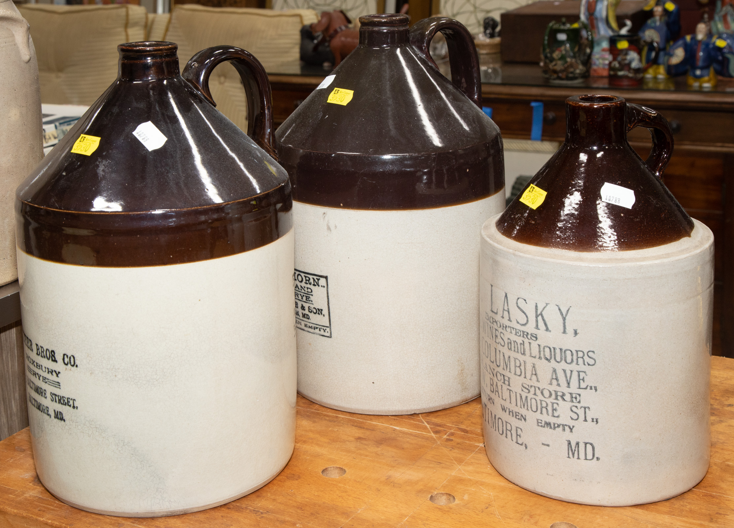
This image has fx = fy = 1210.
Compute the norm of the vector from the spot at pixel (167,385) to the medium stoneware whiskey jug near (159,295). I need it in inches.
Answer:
3.6 in.
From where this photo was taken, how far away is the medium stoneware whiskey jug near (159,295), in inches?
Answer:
46.3 in.
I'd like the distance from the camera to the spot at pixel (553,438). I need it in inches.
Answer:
47.8 in.
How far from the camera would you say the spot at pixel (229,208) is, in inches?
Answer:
46.5 in.
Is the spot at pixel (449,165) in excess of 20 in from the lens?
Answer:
Yep.
